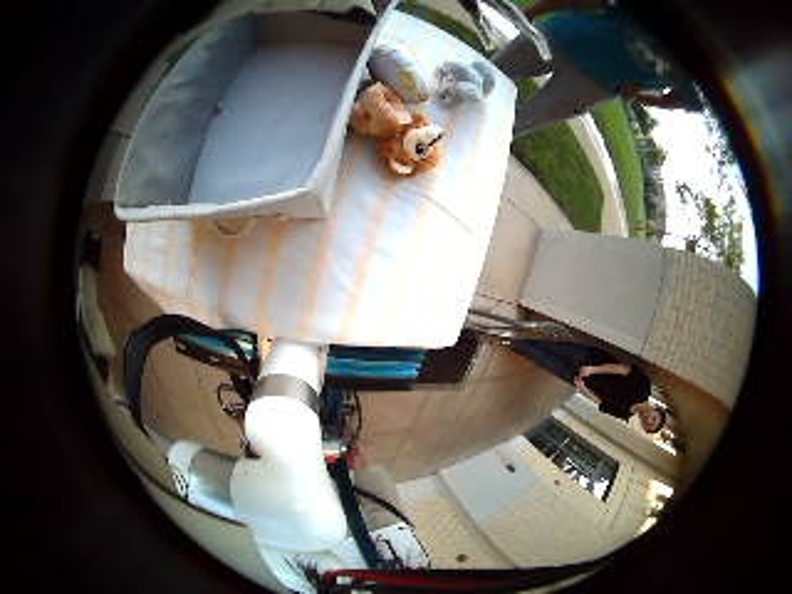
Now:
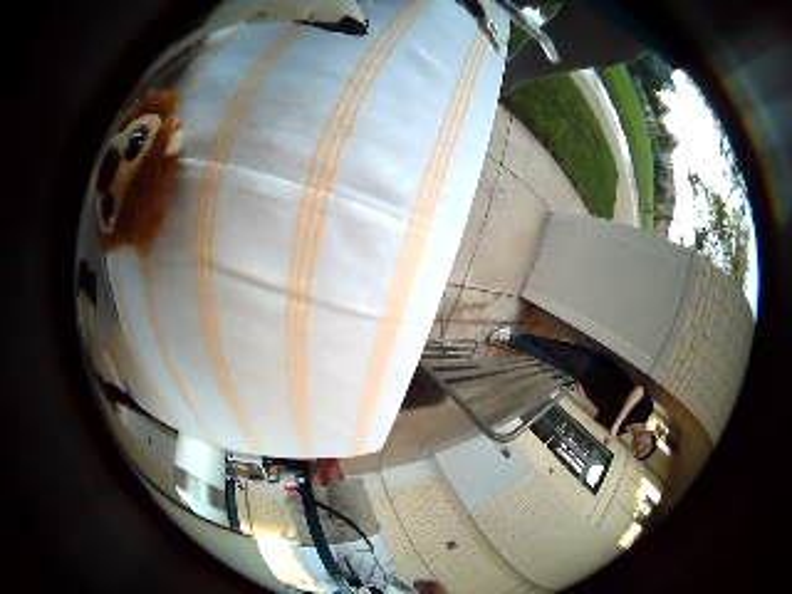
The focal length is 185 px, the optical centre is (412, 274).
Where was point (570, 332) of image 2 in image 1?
[565, 331]
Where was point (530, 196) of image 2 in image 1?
[523, 218]
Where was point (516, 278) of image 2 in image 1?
[514, 288]
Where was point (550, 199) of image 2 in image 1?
[540, 219]
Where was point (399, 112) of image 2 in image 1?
[481, 168]
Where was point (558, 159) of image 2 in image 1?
[544, 185]
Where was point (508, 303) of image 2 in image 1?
[508, 309]
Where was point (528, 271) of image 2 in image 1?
[524, 281]
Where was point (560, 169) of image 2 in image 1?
[547, 193]
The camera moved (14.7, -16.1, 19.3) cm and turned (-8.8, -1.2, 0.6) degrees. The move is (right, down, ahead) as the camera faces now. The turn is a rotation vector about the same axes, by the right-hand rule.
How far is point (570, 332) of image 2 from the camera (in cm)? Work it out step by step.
Same point in image 1: (565, 331)
Lens distortion: too large to triangulate
Depth: about 128.8 cm
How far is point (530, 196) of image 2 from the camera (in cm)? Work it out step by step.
Same point in image 1: (523, 218)
Lens distortion: too large to triangulate
Depth: about 113.8 cm
